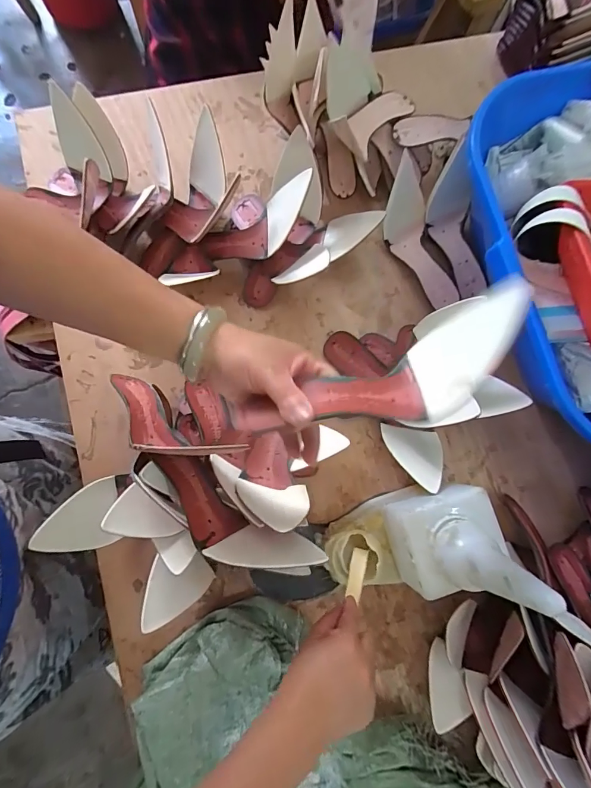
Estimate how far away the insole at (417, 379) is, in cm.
31.1
